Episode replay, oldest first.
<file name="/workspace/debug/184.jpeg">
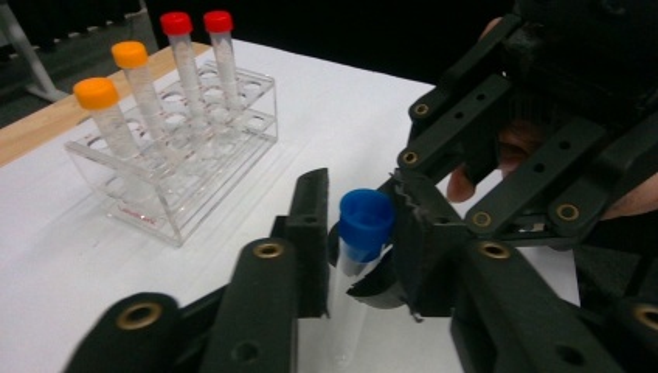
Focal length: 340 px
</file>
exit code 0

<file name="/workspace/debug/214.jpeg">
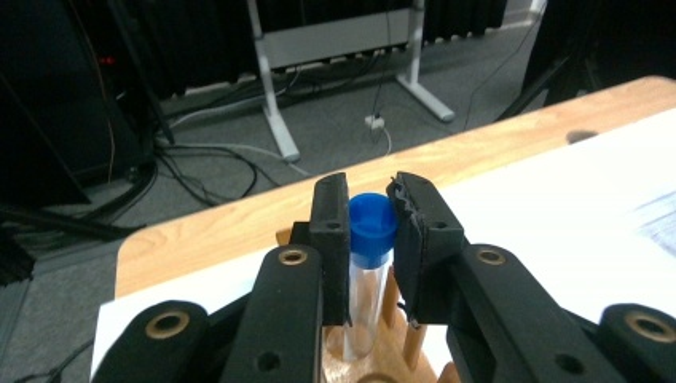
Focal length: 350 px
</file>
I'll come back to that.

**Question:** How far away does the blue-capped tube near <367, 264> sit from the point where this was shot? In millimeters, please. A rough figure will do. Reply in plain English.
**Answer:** It's roughly 98 mm from the lens.

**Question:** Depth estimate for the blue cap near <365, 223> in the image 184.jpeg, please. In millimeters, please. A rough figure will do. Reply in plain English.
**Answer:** It's about 99 mm away.

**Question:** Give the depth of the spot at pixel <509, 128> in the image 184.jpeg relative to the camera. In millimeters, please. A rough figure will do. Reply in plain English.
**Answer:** Roughly 151 mm.

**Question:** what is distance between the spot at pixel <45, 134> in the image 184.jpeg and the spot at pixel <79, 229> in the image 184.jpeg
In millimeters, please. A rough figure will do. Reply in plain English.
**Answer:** Approximately 194 mm.

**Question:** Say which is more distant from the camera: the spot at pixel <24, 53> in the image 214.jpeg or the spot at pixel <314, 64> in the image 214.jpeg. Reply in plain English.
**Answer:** The spot at pixel <314, 64> in the image 214.jpeg, I'd say.

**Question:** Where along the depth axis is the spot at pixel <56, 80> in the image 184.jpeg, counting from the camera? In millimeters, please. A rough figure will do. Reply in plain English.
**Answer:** About 1619 mm.

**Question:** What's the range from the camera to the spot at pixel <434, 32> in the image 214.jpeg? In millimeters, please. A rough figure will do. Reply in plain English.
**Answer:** Depth: 2221 mm.

